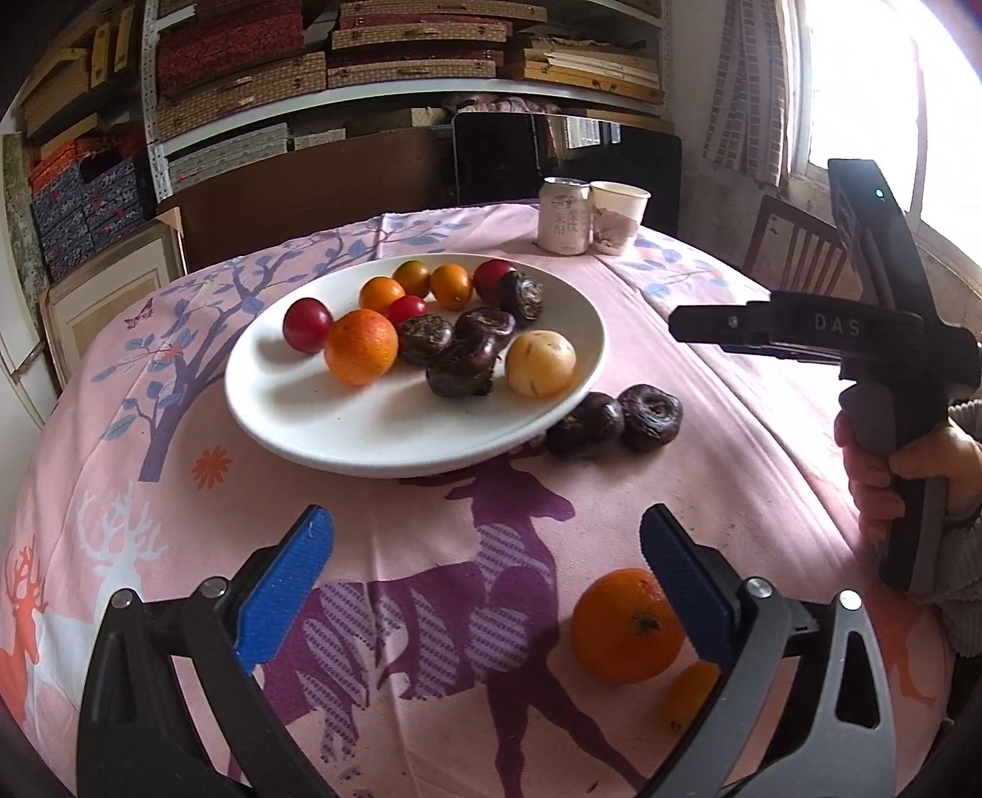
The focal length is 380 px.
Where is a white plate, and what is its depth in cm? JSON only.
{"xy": [386, 428], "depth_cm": 20.3}
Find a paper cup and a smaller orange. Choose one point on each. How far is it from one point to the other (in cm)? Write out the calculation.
Paper cup: at (618, 206), depth ≈ 37.5 cm
Smaller orange: at (452, 286), depth ≈ 28.5 cm
Difference across the image ≈ 22.6 cm
Depth difference = 37.5 - 28.5 = 9.0 cm
Total distance = sqrt(difference across the image^2 + depth difference^2) = sqrt(22.6^2 + 9.0^2) = 24.3 cm
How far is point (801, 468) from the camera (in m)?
0.180
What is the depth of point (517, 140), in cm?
95.2
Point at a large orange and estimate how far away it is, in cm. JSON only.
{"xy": [625, 630], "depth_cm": 10.1}
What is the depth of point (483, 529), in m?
0.169
